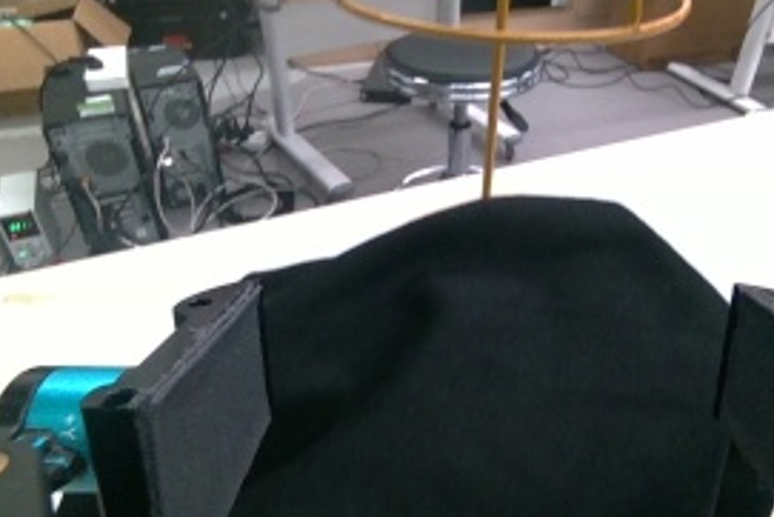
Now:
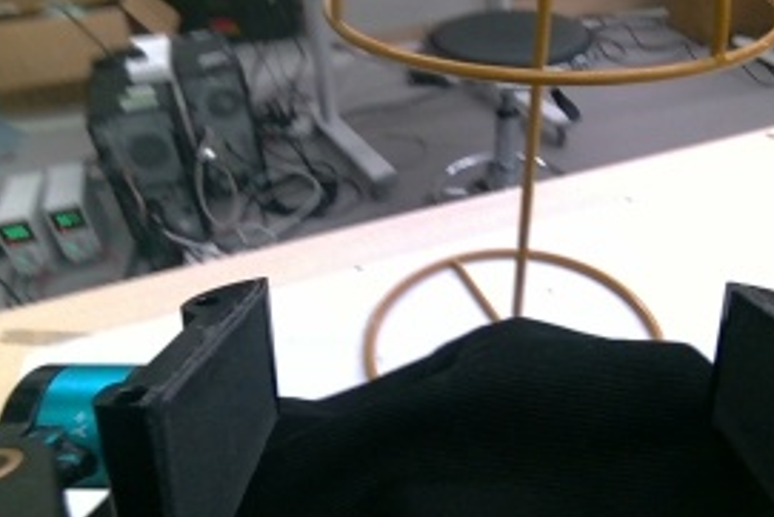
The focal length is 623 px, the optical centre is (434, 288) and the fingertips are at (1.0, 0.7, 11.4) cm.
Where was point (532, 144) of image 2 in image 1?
[492, 137]
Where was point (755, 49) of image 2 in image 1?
[665, 23]
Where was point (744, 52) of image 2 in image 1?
[656, 25]
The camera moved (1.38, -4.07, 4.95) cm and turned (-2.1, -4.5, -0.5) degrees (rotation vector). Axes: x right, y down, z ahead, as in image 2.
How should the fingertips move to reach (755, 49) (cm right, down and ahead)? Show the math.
Match in image 1: (665, 23)
Lens distortion: small
Without the rotation = (665, 23) rotated by (2.1, 4.5, 0.5) degrees = (730, -12)
Shift in y = -12 - 49 = -61 px
Pixels from centre = -12 - 288 = -300 px
Depth = (focal length × move down - pixels from centre × move ahead) / shift = (623 × (-4.07) - (-300) × 4.95) / (-61) = (-2535.61 - (-1485)) / (-61) = -1050.61 / (-61) = 17.2 cm
Right of the camera = (x - centre x) × depth / focal length = (755 - 434) × 17.2 / 623 = 8.9 cm
Down from the camera = (y - centre y) × depth / focal length = (49 - 288) × 17.2 / 623 = -6.6 cm
From the fingertips = (right, down, depth) - fingertips = (8.9, -6.6, 17.2) - (1.0, 0.7, 11.4) = (7.9, -7.3, 5.8) cm
Between the fingers? no
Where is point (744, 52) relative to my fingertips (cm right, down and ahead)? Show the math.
Match in image 1: (656, 25)
Lens distortion: small
Without the rotation = (656, 25) rotated by (2.1, 4.5, 0.5) degrees = (720, -9)
Shift in y = -9 - 52 = -61 px
Pixels from centre = -9 - 288 = -297 px
Depth = (focal length × move down - pixels from centre × move ahead) / shift = (623 × (-4.07) - (-297) × 4.95) / (-61) = (-2535.61 - (-1470.15)) / (-61) = -1065.46 / (-61) = 17.5 cm
Right of the camera = (x - centre x) × depth / focal length = (744 - 434) × 17.5 / 623 = 8.7 cm
Down from the camera = (y - centre y) × depth / focal length = (52 - 288) × 17.5 / 623 = -6.6 cm
From the fingertips = (right, down, depth) - fingertips = (8.7, -6.6, 17.5) - (1.0, 0.7, 11.4) = (7.7, -7.3, 6.1) cm
Between the fingers? no
